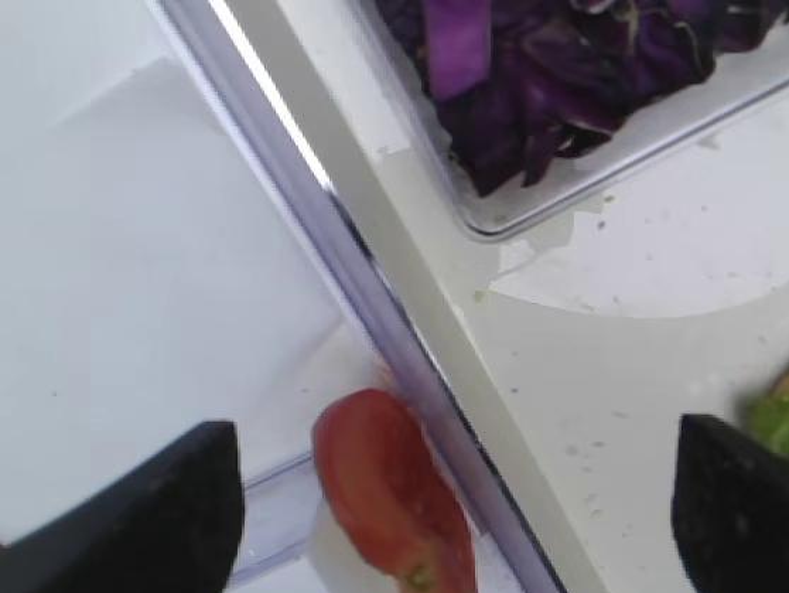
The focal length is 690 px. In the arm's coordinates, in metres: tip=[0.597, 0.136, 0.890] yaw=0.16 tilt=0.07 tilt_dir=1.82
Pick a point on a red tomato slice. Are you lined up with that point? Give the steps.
Red tomato slice: pixel (400, 515)
Going straight down, the gripper lands at: (456, 297)
Error right in the picture ≈ -0.016 m
Error up in the picture ≈ -0.047 m
Picture right, in the arm's axes = (cos(yaw), sin(yaw)) = (cos(0.16), sin(0.16)) = (0.987, 0.159)
Picture up, in the arm's axes = (-sin(yaw), cos(yaw)) = (-0.159, 0.987)
Move = error right * picture right + error up * picture up = -0.016 * (0.987, 0.159) + (-0.047) * (-0.159, 0.987) = (-0.008, -0.049) m
Goal = tip + move = (0.597, 0.136) + (-0.008, -0.049) = (0.589, 0.087) m
Distance to move = sqrt((-0.008)^2 + (-0.049)^2) = 0.050 m
Lined up (within 0.02 m)? 0.050 >= 0.02, so no
